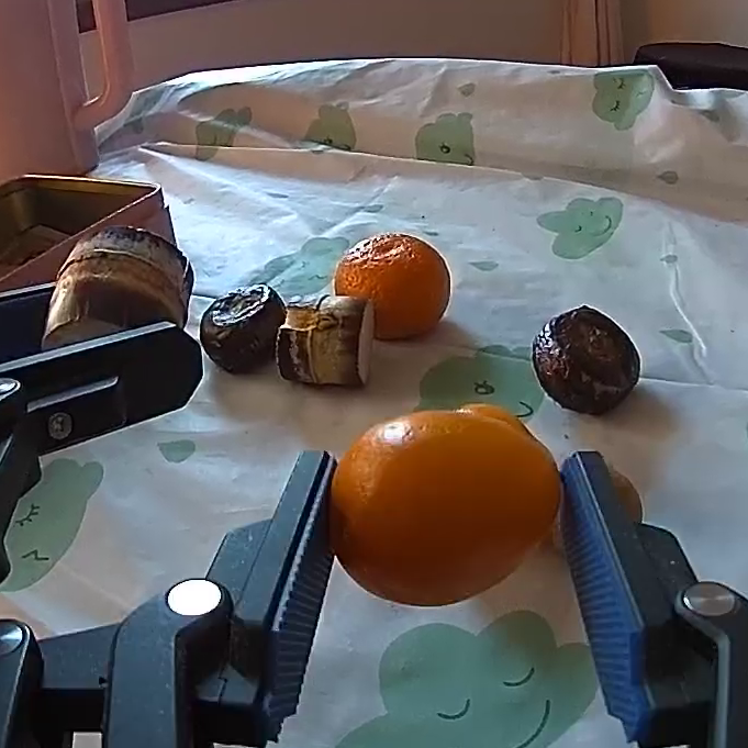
### Which direction, left or right as seen in the image, should the orange at pixel column 439, row 500 be nudged to get it closer to the dark brown fruit at pixel column 587, row 361?
right

### Which of the orange at pixel column 439, row 500 or the dark brown fruit at pixel column 587, row 361 does not have the other one to its right, from the camera's view?
the dark brown fruit

### If a lamp at the camera lit two equally pale objects, which would get more light, the orange at pixel column 439, row 500 or the dark brown fruit at pixel column 587, row 361?
the orange

